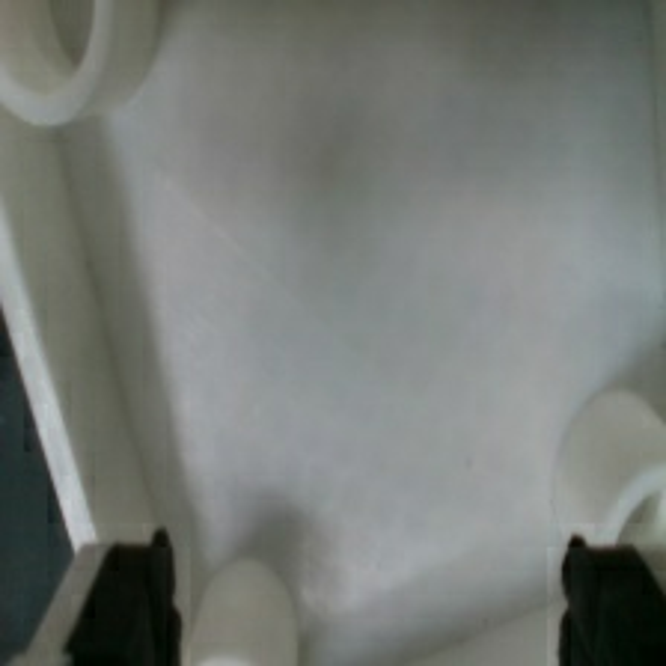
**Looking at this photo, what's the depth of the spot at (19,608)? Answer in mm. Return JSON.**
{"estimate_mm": 156}

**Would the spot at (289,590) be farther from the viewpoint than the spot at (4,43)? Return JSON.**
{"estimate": true}

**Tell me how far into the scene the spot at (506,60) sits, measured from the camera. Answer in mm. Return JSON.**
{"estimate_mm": 121}

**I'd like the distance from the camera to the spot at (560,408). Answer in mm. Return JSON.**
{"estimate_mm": 138}

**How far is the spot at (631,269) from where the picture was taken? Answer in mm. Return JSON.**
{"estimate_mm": 130}

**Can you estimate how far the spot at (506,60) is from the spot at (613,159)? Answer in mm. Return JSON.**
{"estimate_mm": 33}

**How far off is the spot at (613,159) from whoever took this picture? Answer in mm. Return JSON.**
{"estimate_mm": 125}

